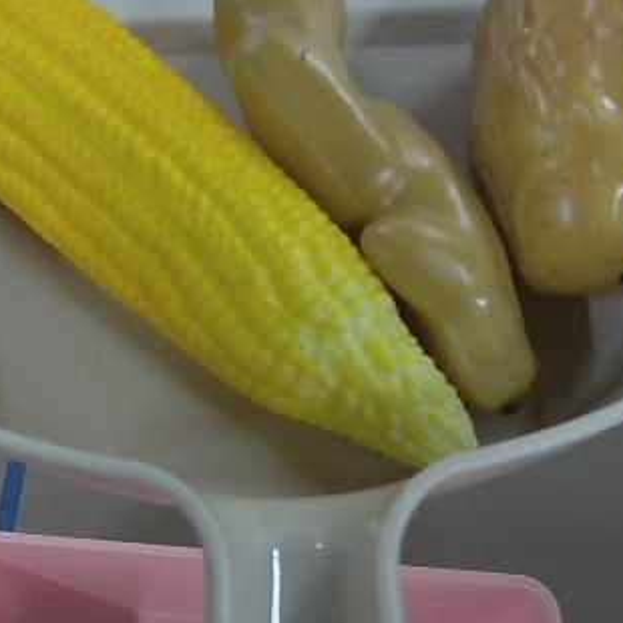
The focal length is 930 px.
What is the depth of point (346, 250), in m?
0.169
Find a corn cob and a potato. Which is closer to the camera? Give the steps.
Corn cob: pixel (15, 71), depth ≈ 18.9 cm
Potato: pixel (607, 51), depth ≈ 16.9 cm
Depths: 16.9 < 18.9
Closer: potato
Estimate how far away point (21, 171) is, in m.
0.190
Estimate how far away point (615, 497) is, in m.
0.467
